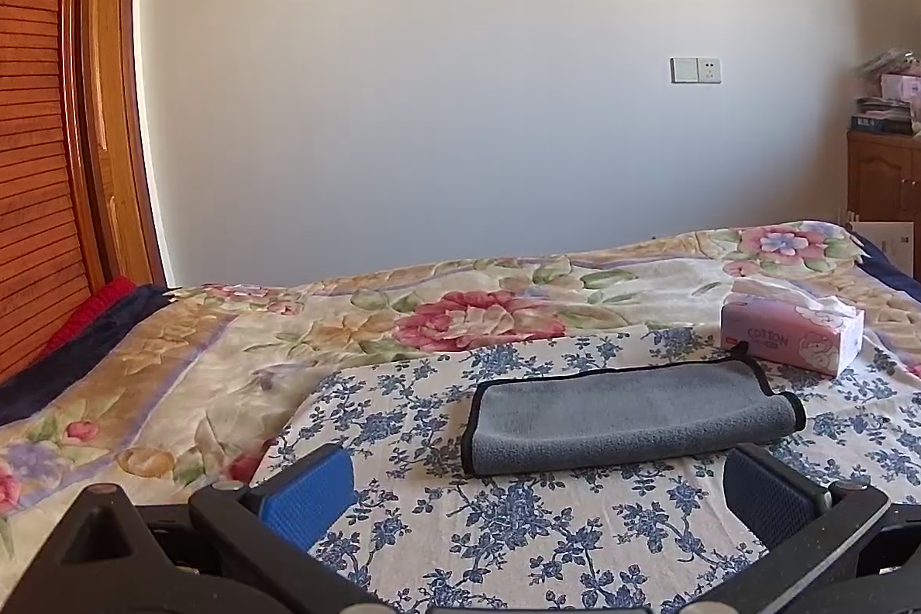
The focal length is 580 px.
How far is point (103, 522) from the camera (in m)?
0.074
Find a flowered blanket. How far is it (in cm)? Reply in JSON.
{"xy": [198, 392], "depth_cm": 66.5}
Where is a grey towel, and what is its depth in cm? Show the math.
Pixel: (526, 434)
Edge pixels: (464, 434), (795, 396)
Span in pixels = √((795 - 464)² + (434 - 396)²) = 333 px
Physical span ≈ 29.3 cm
Depth = focal length · physical span / span in pixels = 580 · 29.3 / 333 = 51.0 cm
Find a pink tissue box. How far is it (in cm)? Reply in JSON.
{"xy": [822, 339], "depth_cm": 57.2}
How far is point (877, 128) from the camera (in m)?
1.644
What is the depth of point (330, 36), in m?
1.633
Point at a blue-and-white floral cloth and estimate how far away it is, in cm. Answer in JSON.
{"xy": [426, 536], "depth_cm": 39.5}
